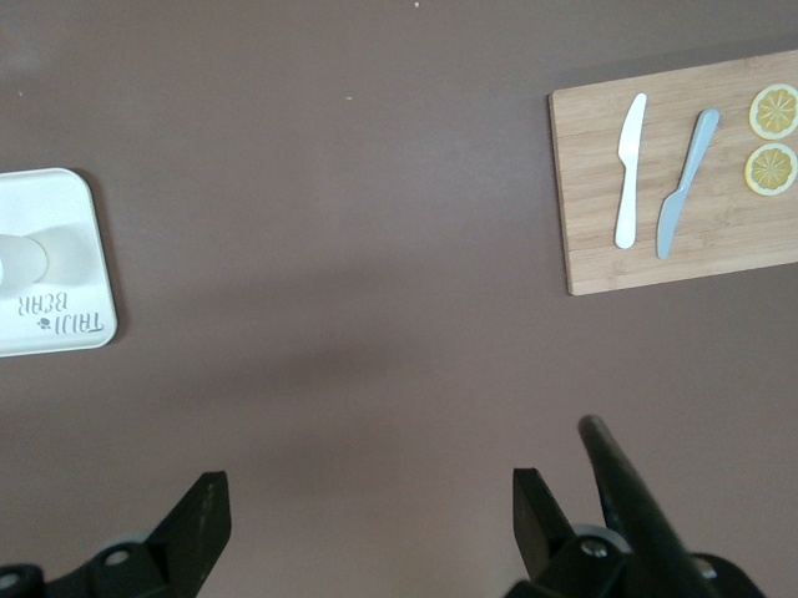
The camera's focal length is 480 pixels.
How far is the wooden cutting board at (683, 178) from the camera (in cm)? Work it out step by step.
Actual span ≈ 23.6 cm
Endpoints: (668, 73), (698, 275)
Span in pixels = √((698 - 668)² + (275 - 73)²) = 204 px
Depth = focal length × actual span / span in pixels = 480 × 23.6 / 204 = 55.5 cm
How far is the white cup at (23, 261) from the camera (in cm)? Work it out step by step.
Actual span ≈ 6.1 cm
Endpoints: (23, 237), (23, 287)
Span in pixels = 287 - 237 = 50 px
Depth = focal length × actual span / span in pixels = 480 × 6.1 / 50 = 58.6 cm
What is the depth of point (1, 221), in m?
0.58
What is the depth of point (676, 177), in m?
0.56
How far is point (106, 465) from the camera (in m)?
0.64
